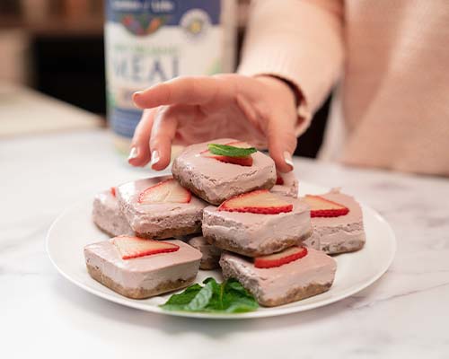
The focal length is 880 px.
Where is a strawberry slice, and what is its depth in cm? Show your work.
Pixel: (257, 203)
Opposite edges: (222, 203), (292, 205)
Size in pixels = √((292 - 222)² + (205 - 203)²) = 70 px
Physical size ≈ 4.0 cm
Distance from the camera = focal length · physical size / size in pixels = 880 · 4.0 / 70 = 50.3 cm
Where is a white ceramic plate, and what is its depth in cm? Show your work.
Pixel: (343, 284)
Opposite edges: (49, 255), (386, 268)
Size in pixels = √((386 - 49)² + (268 - 255)²) = 337 px
Physical size ≈ 20.3 cm
Distance from the camera = focal length · physical size / size in pixels = 880 · 20.3 / 337 = 53.0 cm
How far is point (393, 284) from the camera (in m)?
0.521
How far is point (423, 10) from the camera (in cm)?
71.9
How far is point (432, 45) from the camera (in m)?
0.726
